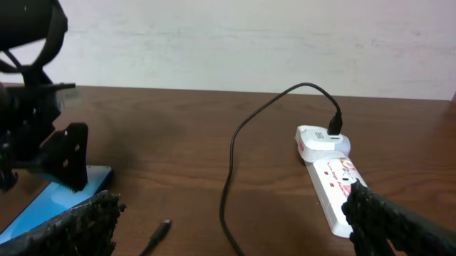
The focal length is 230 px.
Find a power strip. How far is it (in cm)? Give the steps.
Location: (323, 148)
Opposite edges: (314, 185), (356, 168)
Apparent size = √((356 - 314)² + (185 - 168)²) = 45 px
Real size ≈ 6.1 cm
Distance = focal length × real size / apparent size = 230 × 6.1 / 45 = 31.2 cm
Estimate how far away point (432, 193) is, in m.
0.316
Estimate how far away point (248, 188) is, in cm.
32.2
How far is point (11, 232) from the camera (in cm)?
24.5
